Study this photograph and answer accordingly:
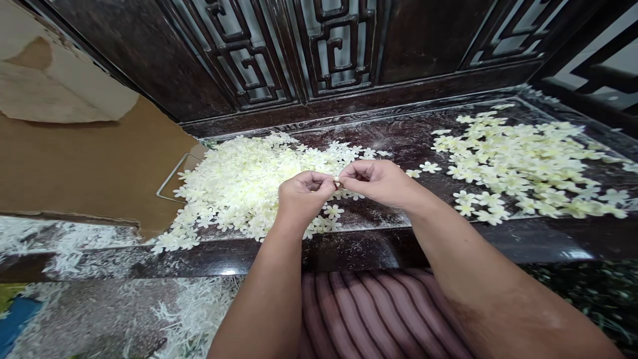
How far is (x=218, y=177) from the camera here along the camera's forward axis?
0.346 m

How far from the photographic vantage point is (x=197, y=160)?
393mm

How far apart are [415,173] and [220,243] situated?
0.415 m

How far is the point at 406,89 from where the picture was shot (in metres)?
0.403

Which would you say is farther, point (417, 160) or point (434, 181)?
point (417, 160)

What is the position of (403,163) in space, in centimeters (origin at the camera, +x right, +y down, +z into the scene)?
(19.2, -4.8, 33.6)

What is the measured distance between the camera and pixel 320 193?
0.192 m

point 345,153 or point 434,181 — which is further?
point 345,153

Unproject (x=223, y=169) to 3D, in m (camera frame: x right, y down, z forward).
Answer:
(-0.199, -0.032, 0.347)

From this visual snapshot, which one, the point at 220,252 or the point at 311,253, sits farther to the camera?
the point at 220,252

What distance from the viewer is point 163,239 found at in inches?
12.02

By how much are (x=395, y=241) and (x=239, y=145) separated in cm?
41.8

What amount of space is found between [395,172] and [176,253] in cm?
43.0

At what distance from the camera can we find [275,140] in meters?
0.435

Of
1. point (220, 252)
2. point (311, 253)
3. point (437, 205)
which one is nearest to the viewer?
point (437, 205)

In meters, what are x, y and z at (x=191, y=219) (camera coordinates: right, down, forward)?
(-0.262, 0.112, 0.334)

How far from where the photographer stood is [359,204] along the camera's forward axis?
29.8 cm

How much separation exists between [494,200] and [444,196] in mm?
64

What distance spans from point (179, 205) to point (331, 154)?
0.379 meters

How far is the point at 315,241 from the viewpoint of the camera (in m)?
0.269

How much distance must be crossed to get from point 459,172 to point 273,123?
0.489 meters

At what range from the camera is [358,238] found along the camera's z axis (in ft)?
0.853

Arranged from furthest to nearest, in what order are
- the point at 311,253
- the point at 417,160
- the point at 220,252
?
the point at 417,160 → the point at 220,252 → the point at 311,253
